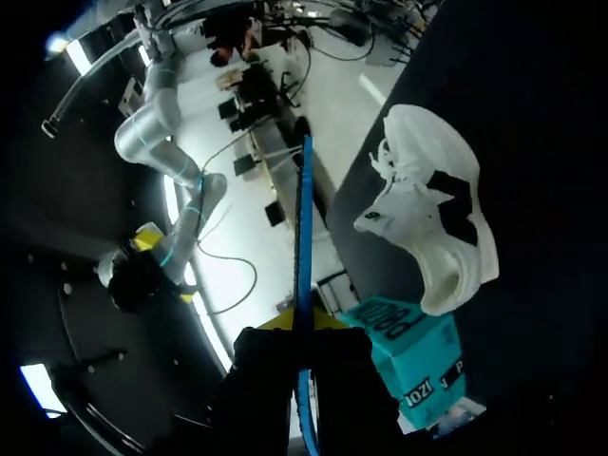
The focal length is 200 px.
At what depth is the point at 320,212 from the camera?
133.14 inches

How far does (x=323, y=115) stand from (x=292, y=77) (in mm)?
986

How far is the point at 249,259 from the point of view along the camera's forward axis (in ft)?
10.042

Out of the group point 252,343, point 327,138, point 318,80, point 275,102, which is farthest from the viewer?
point 275,102

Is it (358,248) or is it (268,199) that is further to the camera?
(268,199)

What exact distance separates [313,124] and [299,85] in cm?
62.8

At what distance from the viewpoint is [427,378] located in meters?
0.256

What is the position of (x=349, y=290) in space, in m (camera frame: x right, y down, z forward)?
(0.710, 0.911, 3.061)

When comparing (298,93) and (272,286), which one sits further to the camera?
(272,286)

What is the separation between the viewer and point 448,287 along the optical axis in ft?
0.645

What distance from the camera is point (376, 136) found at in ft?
1.129

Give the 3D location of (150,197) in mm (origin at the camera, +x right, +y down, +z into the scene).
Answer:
(-2844, -666, 2864)

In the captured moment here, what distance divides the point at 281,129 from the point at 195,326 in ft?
13.008

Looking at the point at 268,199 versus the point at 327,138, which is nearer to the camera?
the point at 327,138

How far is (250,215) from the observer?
320.5 cm

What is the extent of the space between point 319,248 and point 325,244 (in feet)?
0.367

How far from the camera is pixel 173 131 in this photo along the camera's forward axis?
0.368 meters

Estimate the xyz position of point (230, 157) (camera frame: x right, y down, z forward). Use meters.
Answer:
(-1.403, -1.436, 3.422)

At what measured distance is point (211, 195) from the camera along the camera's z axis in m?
0.641

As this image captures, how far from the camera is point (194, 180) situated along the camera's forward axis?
60.8 centimetres

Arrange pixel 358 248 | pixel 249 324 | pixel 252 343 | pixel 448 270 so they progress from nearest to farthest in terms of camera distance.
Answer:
pixel 252 343 < pixel 448 270 < pixel 358 248 < pixel 249 324

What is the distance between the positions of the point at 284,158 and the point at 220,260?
1.986 meters

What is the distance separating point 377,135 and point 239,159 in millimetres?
3310
